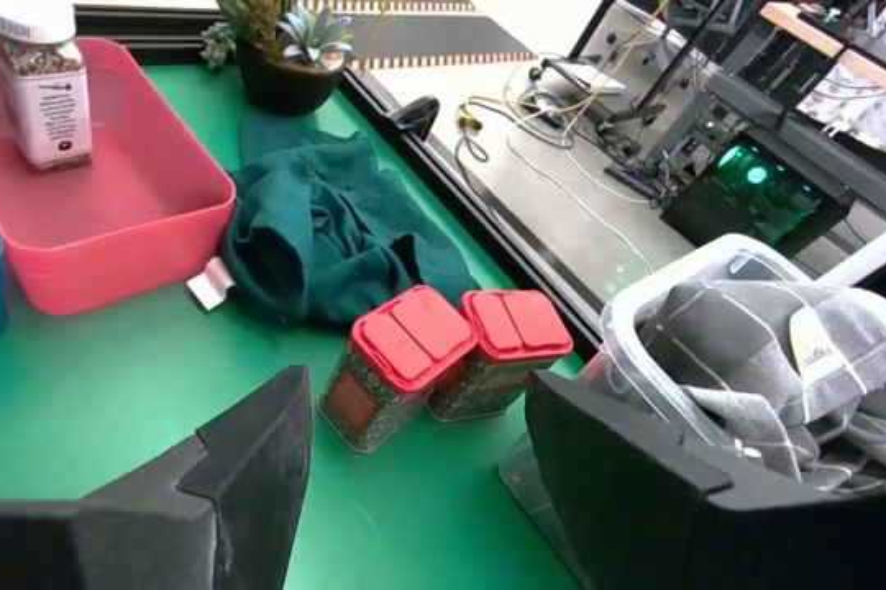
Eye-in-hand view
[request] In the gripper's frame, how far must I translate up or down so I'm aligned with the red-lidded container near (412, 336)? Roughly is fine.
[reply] 0.06 meters down
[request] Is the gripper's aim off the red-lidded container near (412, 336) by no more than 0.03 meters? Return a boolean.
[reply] false
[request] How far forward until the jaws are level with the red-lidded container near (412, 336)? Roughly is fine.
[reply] 0.16 meters
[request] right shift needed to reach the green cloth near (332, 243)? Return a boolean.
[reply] false
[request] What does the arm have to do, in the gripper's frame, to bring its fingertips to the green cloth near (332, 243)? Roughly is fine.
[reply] 0.04 meters left, then 0.04 meters down, then 0.27 meters forward
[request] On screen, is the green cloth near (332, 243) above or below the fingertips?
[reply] above
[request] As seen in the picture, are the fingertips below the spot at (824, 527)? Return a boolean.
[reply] false
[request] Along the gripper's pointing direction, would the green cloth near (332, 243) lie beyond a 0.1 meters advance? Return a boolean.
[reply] true
